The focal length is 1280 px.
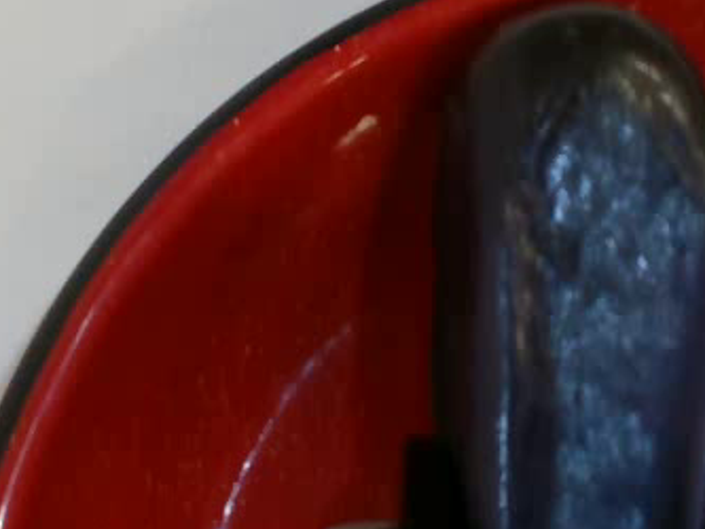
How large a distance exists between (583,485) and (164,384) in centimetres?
6.9

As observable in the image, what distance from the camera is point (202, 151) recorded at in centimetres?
18.9

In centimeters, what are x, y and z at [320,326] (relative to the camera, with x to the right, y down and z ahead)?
(-0.5, 1.0, 20.9)

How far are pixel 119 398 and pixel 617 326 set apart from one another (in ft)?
0.24

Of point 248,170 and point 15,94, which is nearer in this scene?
point 248,170

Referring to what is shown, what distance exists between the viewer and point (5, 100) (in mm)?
226

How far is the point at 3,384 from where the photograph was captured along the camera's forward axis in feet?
0.69

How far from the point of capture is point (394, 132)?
0.20 meters

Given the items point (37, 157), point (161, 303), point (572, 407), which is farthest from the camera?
point (37, 157)

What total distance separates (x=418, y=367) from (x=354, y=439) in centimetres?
1.6

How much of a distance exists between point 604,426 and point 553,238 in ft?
0.08

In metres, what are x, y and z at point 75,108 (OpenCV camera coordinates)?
(-0.049, -0.028, 0.226)

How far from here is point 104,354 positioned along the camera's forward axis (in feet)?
0.61

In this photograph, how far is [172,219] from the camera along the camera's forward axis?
187mm

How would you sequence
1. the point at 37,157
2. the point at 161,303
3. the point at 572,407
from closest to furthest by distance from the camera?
the point at 572,407 → the point at 161,303 → the point at 37,157

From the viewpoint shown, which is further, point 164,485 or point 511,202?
point 164,485

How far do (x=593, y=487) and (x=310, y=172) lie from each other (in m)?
0.07

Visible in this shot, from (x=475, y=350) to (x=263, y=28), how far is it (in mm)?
93

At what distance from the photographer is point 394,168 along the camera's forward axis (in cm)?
20.6

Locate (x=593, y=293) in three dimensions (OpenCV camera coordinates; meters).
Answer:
(0.031, 0.004, 0.163)

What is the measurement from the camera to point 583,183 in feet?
0.54

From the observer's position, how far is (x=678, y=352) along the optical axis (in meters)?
0.16

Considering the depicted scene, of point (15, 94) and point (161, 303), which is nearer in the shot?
point (161, 303)
